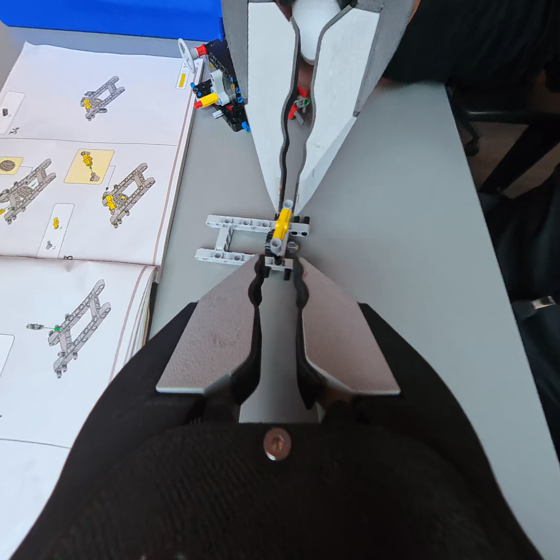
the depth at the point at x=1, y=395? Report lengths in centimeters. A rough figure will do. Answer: 15
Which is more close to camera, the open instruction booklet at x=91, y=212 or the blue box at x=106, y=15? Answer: open instruction booklet
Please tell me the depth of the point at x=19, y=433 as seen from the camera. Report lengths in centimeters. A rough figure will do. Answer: 14
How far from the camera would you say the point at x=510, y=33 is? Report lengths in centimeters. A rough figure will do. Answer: 23
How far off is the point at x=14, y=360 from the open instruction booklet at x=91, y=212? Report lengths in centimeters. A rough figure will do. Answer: 12
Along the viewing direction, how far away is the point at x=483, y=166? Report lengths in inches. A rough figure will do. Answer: 46
